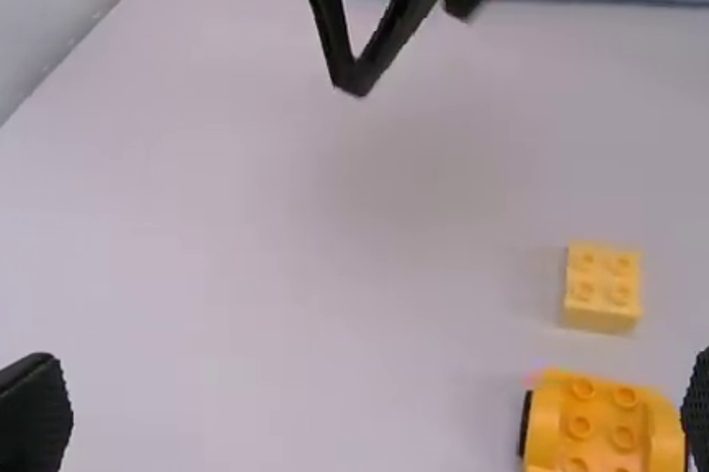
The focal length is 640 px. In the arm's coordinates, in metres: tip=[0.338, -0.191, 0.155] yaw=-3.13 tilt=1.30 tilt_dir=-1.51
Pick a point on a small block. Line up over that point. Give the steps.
Small block: pixel (603, 289)
Spot straight below the gripper: below the picture
Gap right in the picture ≈ 0.074 m
Gap up in the picture ≈ 0.129 m
Picture right, in the arm's axes = (cos(yaw), sin(yaw)) = (cos(-3.13), sin(-3.13)) = (-1.000, -0.012)
Picture up, in the arm's axes = (-sin(yaw), cos(yaw)) = (0.012, -1.000)
Move = gap right × picture right + gap up × picture up = 0.074 × (-1.000, -0.012) + 0.129 × (0.012, -1.000) = (-0.072, -0.130) m
New position = tip + move = (0.338, -0.191) + (-0.072, -0.130) = (0.266, -0.321) m
Distance to move = √((-0.072)² + (-0.130)²) = 0.149 m
Lined up before the move (within 0.02 m)? 0.149 ≥ 0.02, so no
